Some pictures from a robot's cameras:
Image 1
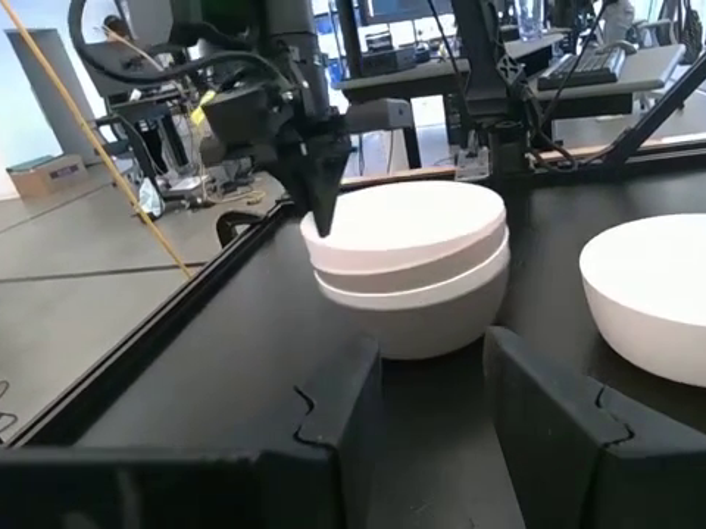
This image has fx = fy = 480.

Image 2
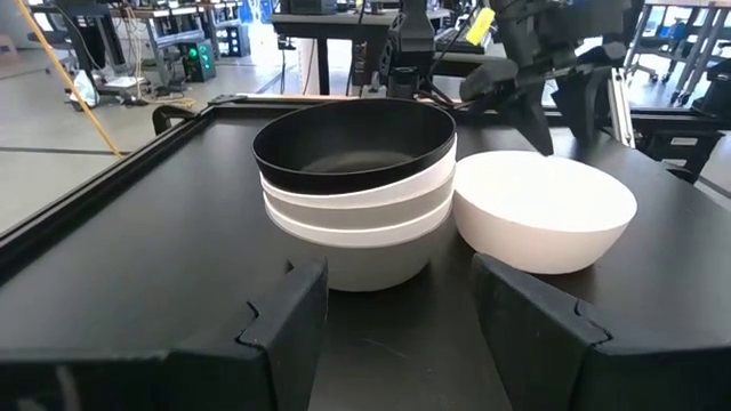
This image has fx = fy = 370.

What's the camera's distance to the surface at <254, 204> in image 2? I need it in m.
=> 0.424 m
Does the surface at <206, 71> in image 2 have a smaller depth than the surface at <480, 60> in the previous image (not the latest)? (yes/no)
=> no
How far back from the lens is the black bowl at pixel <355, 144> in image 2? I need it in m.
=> 0.380 m
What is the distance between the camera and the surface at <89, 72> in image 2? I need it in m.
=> 3.835 m
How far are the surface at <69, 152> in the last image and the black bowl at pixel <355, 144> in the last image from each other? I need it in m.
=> 3.296 m
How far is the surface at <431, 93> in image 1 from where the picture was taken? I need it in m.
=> 1.193 m
